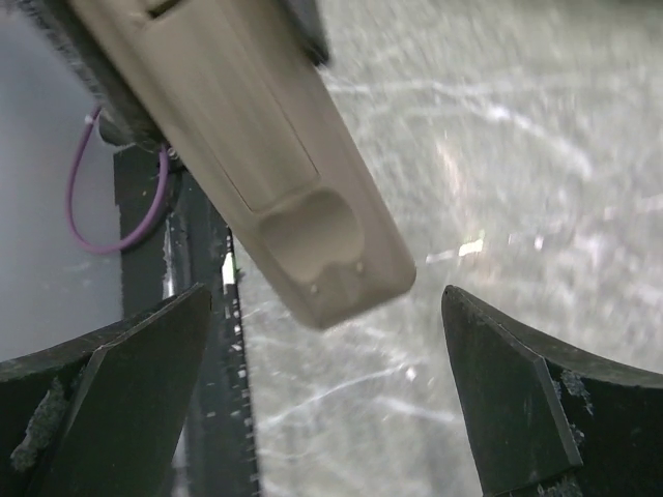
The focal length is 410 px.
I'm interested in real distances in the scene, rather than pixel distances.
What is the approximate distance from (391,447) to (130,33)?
0.300 meters

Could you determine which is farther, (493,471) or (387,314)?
(387,314)

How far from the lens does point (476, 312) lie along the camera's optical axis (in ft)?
0.375

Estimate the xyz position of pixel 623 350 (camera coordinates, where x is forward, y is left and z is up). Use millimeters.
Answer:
(283, -200, -73)

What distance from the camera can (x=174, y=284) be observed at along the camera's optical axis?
0.383m

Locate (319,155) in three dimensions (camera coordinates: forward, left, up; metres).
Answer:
(0.119, 0.006, 0.026)

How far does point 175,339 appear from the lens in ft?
0.395

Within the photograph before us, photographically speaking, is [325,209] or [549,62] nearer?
[325,209]

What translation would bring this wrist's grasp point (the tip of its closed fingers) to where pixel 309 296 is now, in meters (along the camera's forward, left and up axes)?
(-0.009, 0.005, 0.001)

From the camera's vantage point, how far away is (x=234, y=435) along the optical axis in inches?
13.03

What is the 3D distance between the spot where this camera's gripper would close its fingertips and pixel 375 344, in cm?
19.0

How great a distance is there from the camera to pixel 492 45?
0.377 meters

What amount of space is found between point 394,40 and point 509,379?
395 mm

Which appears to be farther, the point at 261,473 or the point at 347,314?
the point at 261,473

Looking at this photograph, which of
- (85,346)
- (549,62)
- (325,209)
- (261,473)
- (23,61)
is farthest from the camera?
(23,61)

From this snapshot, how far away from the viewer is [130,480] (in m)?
0.095

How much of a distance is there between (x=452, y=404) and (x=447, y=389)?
1.1 centimetres

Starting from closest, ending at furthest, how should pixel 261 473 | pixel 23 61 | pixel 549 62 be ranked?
pixel 261 473
pixel 549 62
pixel 23 61

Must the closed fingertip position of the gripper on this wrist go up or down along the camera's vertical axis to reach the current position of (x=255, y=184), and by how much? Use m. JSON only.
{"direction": "up", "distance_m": 0.037}

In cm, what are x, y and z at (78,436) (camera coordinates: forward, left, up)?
(7.7, 5.0, -3.6)

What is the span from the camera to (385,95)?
1.280ft

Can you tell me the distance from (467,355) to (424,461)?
0.216 meters

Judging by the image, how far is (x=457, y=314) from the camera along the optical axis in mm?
130

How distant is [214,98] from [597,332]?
302 millimetres

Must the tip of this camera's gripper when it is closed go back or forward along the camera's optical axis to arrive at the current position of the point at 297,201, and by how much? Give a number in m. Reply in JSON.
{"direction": "back", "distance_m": 0.027}

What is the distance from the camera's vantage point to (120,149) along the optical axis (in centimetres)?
44.9

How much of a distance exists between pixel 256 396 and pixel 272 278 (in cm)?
23.3
